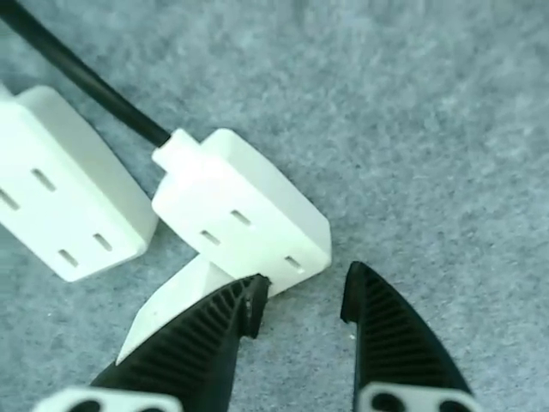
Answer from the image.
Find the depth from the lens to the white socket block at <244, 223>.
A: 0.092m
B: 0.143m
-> B: 0.143m
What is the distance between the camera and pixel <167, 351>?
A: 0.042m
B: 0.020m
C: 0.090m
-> C: 0.090m
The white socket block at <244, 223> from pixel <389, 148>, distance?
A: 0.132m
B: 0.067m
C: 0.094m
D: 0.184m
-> B: 0.067m
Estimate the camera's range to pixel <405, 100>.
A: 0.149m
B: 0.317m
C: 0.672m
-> A: 0.149m
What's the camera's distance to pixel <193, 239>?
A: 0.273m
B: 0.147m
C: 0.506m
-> B: 0.147m
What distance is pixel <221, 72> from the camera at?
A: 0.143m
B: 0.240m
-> A: 0.143m
